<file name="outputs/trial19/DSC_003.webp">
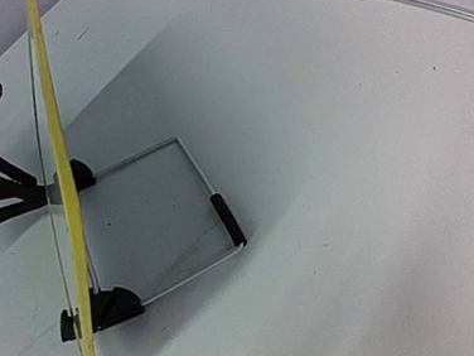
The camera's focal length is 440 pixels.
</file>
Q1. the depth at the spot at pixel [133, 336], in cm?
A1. 33.1

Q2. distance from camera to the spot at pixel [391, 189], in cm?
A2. 35.5

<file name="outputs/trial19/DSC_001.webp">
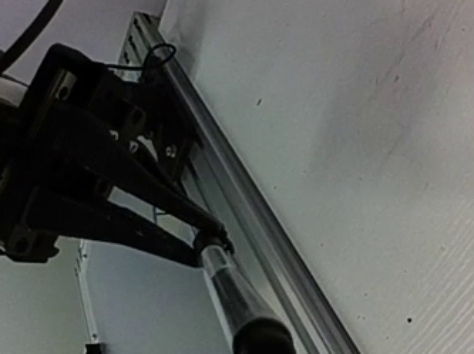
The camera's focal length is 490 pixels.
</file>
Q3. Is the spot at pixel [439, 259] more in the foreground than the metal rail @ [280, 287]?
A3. Yes

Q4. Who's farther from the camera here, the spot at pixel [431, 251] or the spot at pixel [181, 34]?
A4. spot at pixel [181, 34]

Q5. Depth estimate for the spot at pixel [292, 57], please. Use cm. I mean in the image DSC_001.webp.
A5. 38.1

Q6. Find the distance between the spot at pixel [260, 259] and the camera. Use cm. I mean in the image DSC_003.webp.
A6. 34.7

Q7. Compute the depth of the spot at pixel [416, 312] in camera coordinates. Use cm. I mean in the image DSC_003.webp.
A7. 29.4

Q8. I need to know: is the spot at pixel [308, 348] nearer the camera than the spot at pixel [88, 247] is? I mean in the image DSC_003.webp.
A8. Yes

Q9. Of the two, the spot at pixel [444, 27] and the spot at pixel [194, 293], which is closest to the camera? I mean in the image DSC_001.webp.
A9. spot at pixel [444, 27]

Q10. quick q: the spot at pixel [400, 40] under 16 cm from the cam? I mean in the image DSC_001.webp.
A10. No

